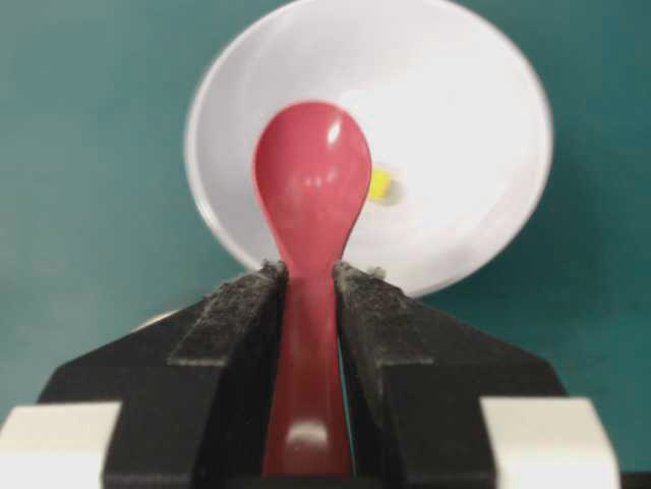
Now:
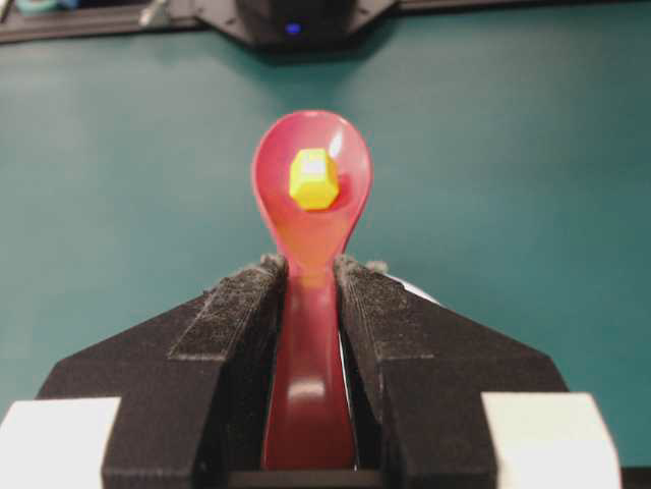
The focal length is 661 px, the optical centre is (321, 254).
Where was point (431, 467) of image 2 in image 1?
on the gripper
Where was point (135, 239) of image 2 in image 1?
out of view
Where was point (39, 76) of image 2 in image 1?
out of view
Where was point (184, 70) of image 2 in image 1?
out of view
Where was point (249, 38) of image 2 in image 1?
out of view
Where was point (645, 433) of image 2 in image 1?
out of view
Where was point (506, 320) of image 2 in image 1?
[567, 68]
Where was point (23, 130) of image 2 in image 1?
out of view
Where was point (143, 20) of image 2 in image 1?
out of view
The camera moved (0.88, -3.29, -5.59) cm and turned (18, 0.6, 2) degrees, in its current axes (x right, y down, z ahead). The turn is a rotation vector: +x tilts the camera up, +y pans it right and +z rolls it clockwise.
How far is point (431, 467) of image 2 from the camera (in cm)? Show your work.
In image 1: it moves with the camera, so can't triangulate
Estimated depth ≈ 7.5 cm
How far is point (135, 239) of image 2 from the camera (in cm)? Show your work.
In image 1: out of view, so can't triangulate
Estimated depth ≈ 50.2 cm
